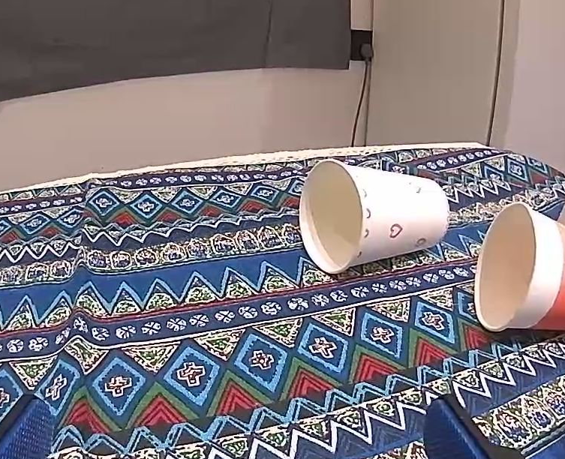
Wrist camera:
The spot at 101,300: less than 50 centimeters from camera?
Yep

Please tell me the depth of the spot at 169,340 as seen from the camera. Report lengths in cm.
24.1 centimeters

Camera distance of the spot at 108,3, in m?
0.907 meters

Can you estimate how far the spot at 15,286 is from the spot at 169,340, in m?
0.126 meters

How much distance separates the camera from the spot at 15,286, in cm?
27.5 centimeters

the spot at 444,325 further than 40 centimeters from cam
Nope

